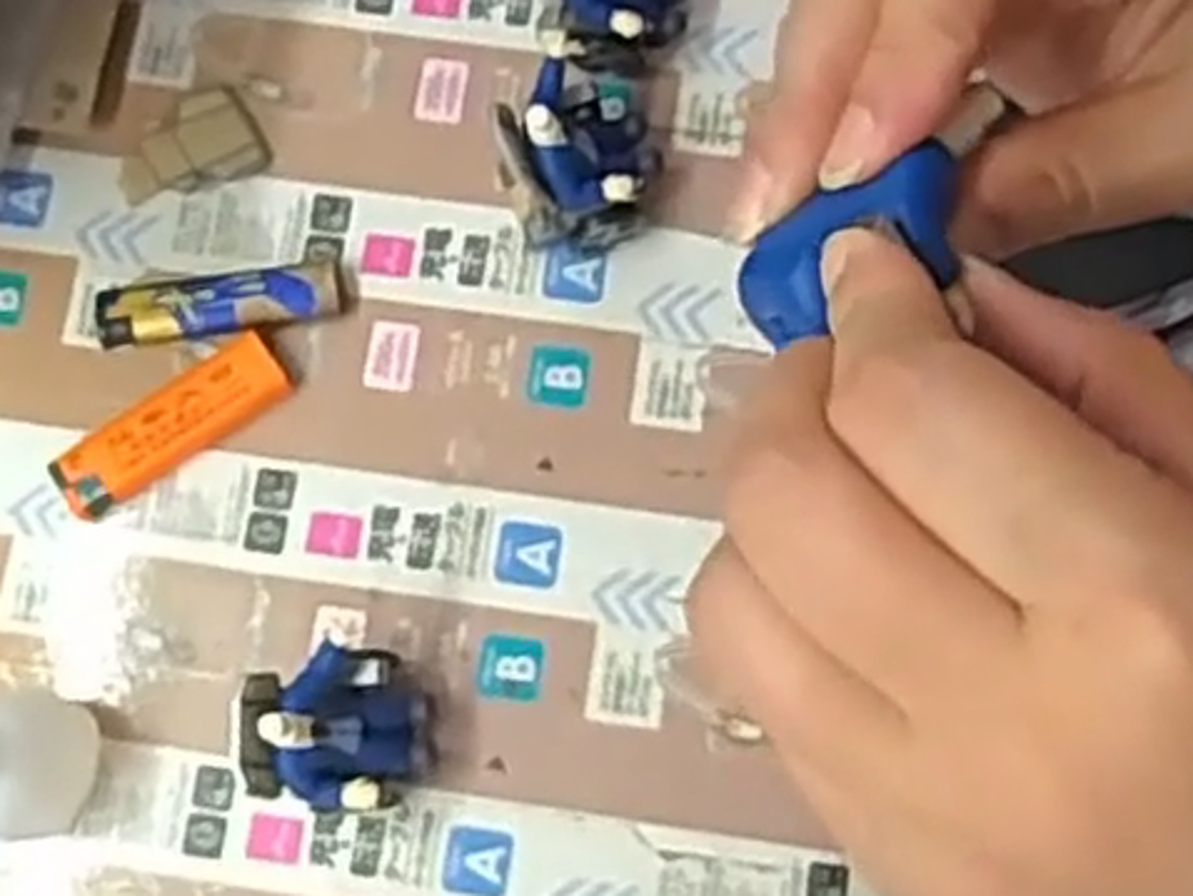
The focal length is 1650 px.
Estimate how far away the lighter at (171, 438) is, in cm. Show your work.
Edge pixels: (64, 502), (281, 355)
Actual size: about 8.5 cm
Size in pixels = sqrt((281 - 64)^2 + (502 - 355)^2) = 262 px
Distance from the camera = focal length * actual size / size in pixels = 1650 * 8.5 / 262 = 53.5 cm
